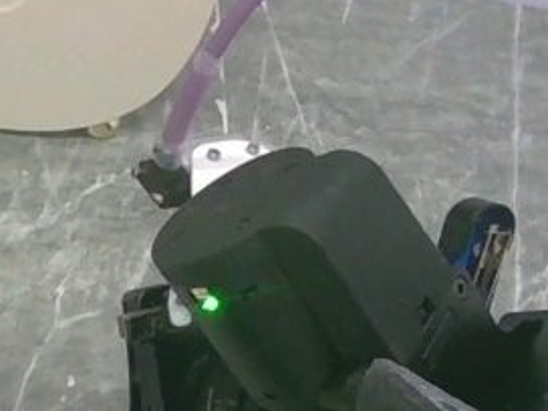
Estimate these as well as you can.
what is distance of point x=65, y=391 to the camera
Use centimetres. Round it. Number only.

46

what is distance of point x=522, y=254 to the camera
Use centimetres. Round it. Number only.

63

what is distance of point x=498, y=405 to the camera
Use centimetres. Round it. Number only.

25

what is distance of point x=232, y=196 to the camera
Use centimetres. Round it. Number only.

27

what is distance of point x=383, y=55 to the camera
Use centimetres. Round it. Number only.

70

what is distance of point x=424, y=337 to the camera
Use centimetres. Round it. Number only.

25

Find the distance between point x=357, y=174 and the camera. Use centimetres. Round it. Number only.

24

